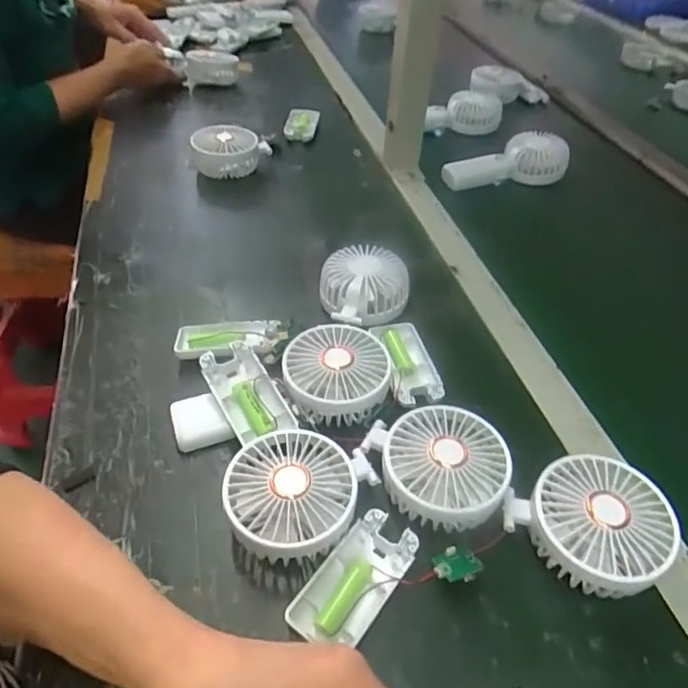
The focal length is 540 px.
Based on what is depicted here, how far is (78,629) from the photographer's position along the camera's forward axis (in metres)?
0.246

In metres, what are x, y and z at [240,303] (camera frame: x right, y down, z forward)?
(-0.110, -0.043, 0.576)

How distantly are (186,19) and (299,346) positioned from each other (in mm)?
1040

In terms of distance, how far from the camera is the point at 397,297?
1.734 feet

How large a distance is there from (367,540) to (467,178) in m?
0.555

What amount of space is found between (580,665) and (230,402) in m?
0.291

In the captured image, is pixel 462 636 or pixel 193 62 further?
pixel 193 62

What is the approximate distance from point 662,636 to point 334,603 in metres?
0.203

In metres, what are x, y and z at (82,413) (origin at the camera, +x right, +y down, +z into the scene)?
(-0.217, 0.058, 0.451)

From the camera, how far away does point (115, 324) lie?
516mm

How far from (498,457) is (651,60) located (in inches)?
47.48

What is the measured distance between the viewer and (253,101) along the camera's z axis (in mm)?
947

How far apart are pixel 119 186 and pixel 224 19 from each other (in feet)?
2.104

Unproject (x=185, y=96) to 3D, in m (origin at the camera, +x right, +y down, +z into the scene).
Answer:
(-0.271, -0.423, 0.931)

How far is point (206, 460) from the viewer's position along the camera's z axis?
419 mm

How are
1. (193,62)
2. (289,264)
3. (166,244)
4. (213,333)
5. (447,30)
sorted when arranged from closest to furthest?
(213,333)
(289,264)
(166,244)
(193,62)
(447,30)

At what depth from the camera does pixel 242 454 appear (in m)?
0.375

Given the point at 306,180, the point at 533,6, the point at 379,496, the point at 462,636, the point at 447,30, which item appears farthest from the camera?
the point at 533,6

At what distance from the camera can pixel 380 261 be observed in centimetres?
52.9

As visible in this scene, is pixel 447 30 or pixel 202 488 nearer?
pixel 202 488

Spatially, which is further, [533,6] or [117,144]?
[533,6]

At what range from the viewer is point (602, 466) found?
1.245 ft

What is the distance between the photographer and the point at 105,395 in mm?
461
